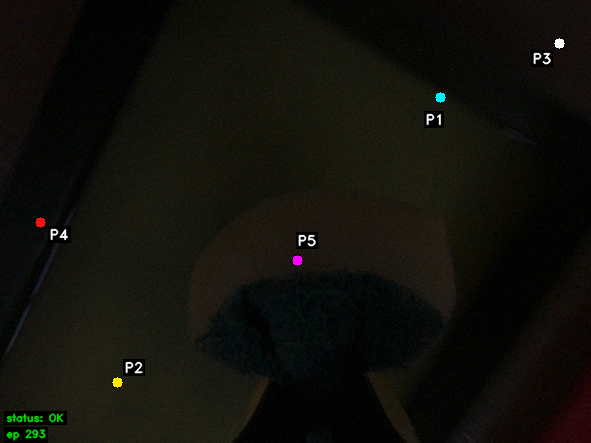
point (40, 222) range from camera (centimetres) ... 16
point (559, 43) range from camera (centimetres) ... 17
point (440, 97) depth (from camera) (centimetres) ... 17
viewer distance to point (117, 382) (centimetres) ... 19
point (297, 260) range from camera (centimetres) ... 7
